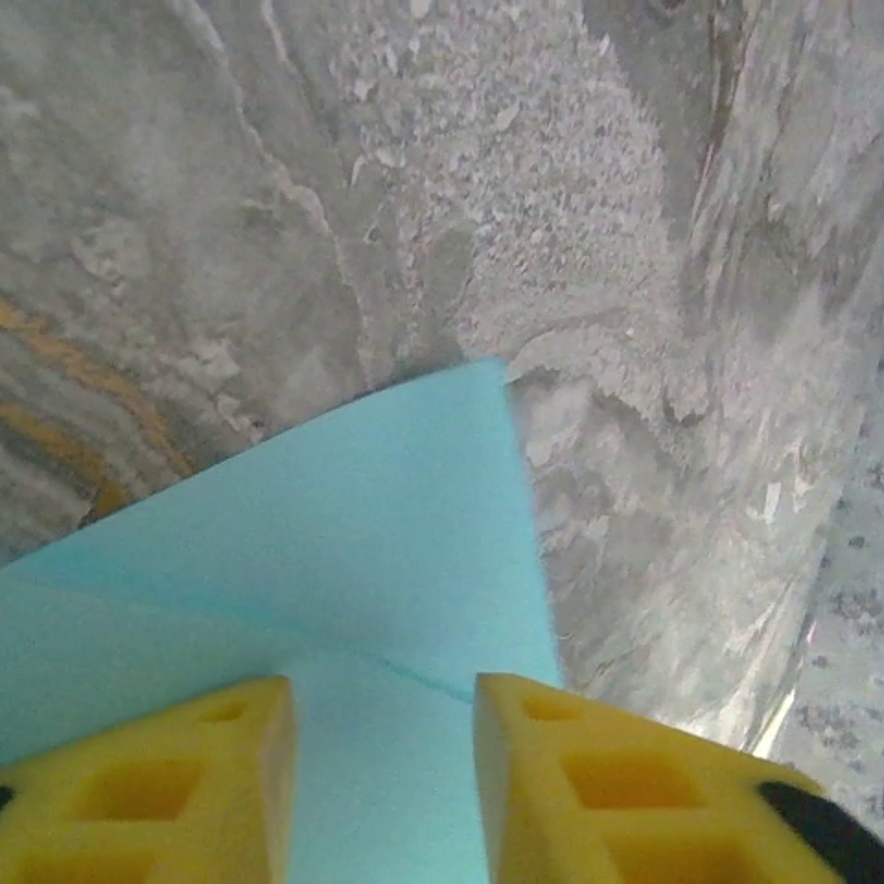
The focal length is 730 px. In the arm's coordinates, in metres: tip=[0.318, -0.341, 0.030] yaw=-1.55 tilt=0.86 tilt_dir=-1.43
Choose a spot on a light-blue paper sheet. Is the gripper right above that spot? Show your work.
Light-blue paper sheet: at (354, 557)
Spot straight below the gripper: (333, 687)
Gap right in the image ≈ 0.005 m
Gap up in the image ≈ 0.018 m
Image right, in the arm's axes = (cos(yaw), sin(yaw)) = (cos(-1.55), sin(-1.55)) = (0.021, -1.000)
Image up, in the arm's axes = (-sin(yaw), cos(yaw)) = (1.000, 0.021)
Move = gap right · image right + gap up · image up = 0.005 · (0.021, -1.000) + 0.018 · (1.000, 0.021) = (0.018, -0.005) m
New position = tip + move = (0.318, -0.341) + (0.018, -0.005) = (0.336, -0.346) m
Distance to move = √(0.018² + (-0.005)²) = 0.019 m
Lined up (within 0.02 m)? 0.019 < 0.02, so yes
